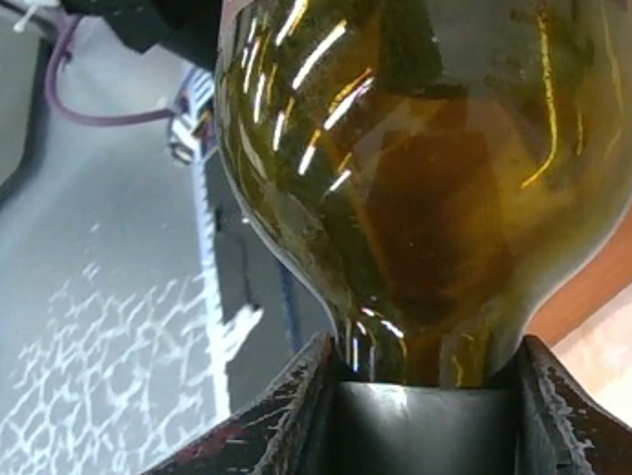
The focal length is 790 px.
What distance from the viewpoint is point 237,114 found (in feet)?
0.38

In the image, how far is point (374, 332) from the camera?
0.12 meters

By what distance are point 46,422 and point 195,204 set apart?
19.7 cm

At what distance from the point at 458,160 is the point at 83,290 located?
55.7 cm

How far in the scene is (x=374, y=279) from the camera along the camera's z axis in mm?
112

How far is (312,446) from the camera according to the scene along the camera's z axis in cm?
9.7

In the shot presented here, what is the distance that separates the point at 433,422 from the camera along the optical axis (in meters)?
0.10

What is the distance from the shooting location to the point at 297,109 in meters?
0.11

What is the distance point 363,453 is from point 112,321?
0.51 meters

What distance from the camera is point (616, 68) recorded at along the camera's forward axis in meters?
0.11

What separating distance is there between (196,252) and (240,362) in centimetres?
10.2

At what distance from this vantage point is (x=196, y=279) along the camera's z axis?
1.658 feet

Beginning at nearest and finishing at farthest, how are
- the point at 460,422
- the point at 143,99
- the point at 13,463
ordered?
the point at 460,422 → the point at 13,463 → the point at 143,99

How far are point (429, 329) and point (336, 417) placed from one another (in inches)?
0.77

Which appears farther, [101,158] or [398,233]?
[101,158]

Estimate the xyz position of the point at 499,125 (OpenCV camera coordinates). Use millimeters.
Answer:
(24, -15, 102)

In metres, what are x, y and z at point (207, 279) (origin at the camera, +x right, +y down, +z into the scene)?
(-0.063, 0.025, 0.495)

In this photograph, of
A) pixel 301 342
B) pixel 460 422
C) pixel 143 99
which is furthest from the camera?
pixel 143 99

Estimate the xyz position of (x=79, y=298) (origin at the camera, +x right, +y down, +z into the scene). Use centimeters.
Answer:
(-17.2, 4.5, 62.9)

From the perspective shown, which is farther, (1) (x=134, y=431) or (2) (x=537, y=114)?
(1) (x=134, y=431)

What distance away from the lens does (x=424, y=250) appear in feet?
0.36

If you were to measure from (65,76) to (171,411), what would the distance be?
468 millimetres

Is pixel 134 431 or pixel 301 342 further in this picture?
pixel 134 431
